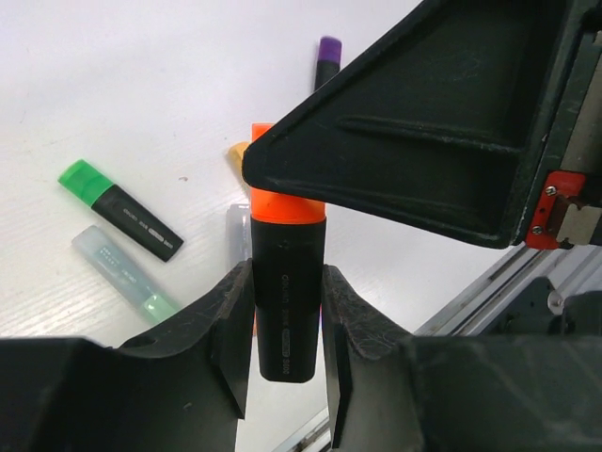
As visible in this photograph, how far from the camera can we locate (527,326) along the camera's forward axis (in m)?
0.407

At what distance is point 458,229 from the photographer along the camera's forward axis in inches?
3.83

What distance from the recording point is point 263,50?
39.1cm

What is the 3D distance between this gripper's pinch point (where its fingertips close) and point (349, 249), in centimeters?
23.3

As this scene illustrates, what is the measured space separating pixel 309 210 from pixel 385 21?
0.443 meters

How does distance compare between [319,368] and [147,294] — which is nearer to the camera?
[147,294]

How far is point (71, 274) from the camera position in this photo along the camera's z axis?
0.282 meters

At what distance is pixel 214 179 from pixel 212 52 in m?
0.135

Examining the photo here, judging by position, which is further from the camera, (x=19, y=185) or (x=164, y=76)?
(x=164, y=76)

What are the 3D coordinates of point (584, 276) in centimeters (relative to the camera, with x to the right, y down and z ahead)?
(38.4, 6.2, 49.8)

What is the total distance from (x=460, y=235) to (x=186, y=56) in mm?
347

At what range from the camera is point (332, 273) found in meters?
0.129

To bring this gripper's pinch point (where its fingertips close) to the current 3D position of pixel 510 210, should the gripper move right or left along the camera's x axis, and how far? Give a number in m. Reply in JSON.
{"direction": "right", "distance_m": 0.056}

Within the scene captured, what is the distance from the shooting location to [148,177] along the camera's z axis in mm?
319

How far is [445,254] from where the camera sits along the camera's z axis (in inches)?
16.56

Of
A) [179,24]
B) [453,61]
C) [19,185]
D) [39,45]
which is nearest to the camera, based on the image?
[453,61]

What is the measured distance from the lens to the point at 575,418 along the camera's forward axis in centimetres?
3.0

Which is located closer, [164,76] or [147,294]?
[147,294]

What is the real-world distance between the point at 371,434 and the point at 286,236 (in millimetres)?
80

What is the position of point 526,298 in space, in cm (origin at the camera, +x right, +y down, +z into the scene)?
(26.9, 8.1, 44.2)

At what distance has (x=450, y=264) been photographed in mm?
421

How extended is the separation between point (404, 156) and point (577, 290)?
0.523 metres

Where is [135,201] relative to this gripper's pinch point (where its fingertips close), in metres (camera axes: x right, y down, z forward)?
(-0.132, -0.040, 0.152)

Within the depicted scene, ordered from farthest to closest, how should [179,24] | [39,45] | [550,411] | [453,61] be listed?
[179,24]
[39,45]
[453,61]
[550,411]

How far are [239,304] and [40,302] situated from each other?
0.242 metres

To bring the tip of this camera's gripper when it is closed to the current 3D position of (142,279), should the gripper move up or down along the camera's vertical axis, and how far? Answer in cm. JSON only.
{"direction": "down", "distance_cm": 2.2}

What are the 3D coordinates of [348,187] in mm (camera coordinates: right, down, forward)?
(13, -13, 111)
